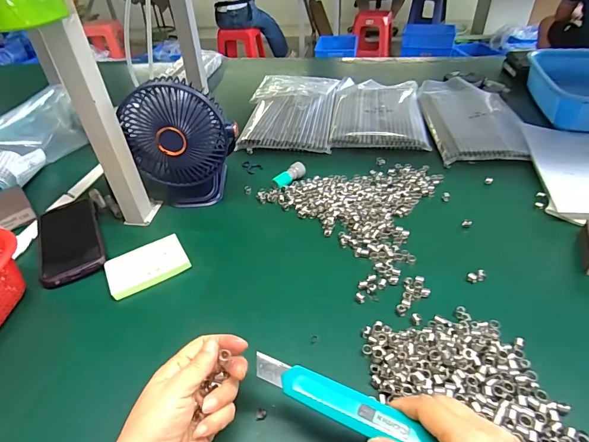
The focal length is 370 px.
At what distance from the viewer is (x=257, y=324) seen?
0.416m

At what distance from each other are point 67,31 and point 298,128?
0.425 metres

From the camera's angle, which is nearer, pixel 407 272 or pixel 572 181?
pixel 407 272

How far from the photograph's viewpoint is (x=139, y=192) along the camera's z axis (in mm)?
535

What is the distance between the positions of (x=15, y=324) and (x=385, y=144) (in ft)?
2.032

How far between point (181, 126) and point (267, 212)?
17.4 centimetres

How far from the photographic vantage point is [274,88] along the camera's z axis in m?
0.883

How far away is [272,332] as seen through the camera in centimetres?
40.4

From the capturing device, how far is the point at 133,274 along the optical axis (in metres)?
0.464

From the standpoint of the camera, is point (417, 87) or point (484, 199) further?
point (417, 87)

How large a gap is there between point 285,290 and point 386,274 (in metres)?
0.123

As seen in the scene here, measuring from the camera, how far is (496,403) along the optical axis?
323 millimetres

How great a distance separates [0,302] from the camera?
0.411 meters

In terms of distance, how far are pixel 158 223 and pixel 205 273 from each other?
0.143 m

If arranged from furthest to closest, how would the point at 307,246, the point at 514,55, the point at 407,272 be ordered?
the point at 514,55 → the point at 307,246 → the point at 407,272

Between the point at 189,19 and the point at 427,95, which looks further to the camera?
the point at 427,95

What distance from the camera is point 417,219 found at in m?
0.544

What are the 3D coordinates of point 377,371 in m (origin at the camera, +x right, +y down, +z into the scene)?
(0.078, 0.142, 0.352)

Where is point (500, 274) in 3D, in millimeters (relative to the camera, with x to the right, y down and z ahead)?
(257, 66, 464)

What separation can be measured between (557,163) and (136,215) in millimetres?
677

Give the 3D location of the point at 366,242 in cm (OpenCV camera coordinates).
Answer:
(9.6, 2.8, 49.5)

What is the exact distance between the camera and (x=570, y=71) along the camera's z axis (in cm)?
87.8

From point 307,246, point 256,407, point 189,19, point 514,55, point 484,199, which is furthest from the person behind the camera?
point 514,55
